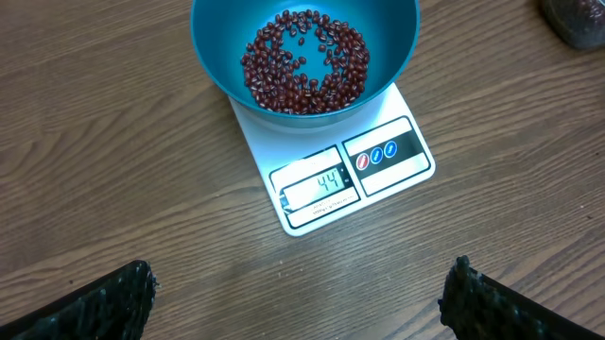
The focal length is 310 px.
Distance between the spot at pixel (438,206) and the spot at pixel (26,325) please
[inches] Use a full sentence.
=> The segment joining the spot at pixel (438,206) and the spot at pixel (26,325) has a length of 11.5 inches.
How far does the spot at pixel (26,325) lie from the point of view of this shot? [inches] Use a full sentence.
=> The picture puts the spot at pixel (26,325) at a depth of 2.2 inches.
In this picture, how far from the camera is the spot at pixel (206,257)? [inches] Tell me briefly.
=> The spot at pixel (206,257) sits 11.1 inches from the camera.
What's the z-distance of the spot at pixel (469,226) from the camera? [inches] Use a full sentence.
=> In this image, the depth of the spot at pixel (469,226) is roughly 11.2 inches.
